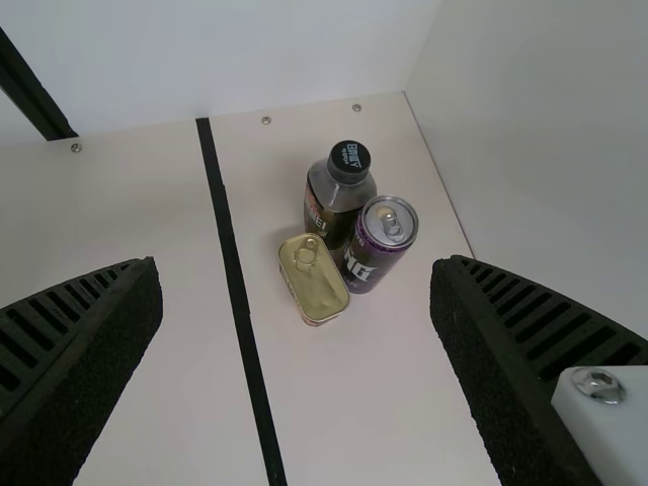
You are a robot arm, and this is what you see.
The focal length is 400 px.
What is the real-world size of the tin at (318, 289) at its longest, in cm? approximately 10.2 cm
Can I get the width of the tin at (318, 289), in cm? approximately 5.9 cm
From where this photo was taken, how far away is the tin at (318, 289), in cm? approximately 44.5 cm
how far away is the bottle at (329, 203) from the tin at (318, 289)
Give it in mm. approximately 102 mm
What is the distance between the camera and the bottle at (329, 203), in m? approximately 0.403 m
